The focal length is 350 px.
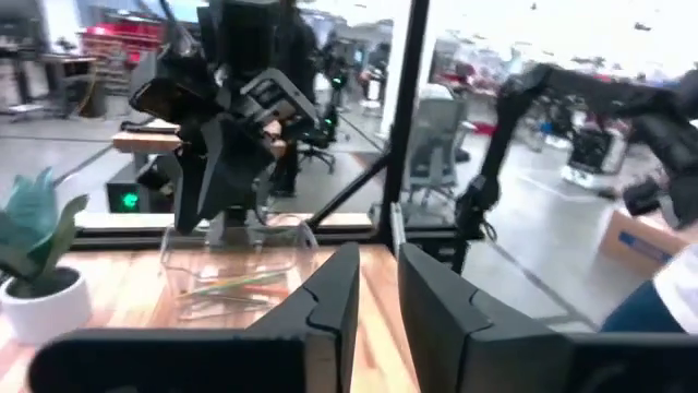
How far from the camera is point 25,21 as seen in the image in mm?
4472

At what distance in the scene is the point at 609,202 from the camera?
4321 mm

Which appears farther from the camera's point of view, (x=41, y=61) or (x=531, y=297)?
(x=41, y=61)

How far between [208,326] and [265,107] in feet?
1.396

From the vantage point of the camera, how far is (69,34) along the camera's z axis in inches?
186.65

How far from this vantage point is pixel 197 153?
1.010ft

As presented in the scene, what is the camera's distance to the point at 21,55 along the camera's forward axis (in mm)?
4544

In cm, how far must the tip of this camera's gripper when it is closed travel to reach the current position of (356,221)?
87.1

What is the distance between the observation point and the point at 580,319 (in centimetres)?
214.6

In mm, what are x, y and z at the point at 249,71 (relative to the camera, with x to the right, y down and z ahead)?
(-85, -106, 293)

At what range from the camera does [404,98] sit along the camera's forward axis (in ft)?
2.460

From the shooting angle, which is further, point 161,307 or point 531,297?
point 531,297

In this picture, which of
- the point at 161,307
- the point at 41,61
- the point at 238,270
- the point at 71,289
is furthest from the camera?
the point at 41,61

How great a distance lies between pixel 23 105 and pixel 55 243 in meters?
5.904

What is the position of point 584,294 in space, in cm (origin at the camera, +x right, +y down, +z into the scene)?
(159.9, 65.3, 240.4)

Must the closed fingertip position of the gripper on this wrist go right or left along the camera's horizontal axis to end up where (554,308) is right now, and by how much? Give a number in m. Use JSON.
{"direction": "right", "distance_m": 1.282}

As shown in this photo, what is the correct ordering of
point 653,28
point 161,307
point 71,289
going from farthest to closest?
point 653,28, point 161,307, point 71,289

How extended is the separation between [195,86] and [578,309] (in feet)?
8.652

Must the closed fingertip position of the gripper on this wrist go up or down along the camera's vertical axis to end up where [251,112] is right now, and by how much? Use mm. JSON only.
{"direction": "up", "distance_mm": 91}

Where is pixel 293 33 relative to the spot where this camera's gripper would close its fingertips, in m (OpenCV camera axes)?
(-0.061, -0.167, 0.203)

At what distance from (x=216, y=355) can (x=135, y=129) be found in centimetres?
209.8

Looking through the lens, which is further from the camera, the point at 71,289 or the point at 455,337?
the point at 71,289

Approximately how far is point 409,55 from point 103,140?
4675mm

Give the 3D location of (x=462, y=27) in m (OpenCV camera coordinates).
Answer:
(1.511, -2.318, 4.752)

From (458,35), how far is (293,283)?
4.996m

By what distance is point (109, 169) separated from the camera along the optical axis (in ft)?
11.150

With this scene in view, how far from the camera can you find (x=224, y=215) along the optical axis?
0.782 meters
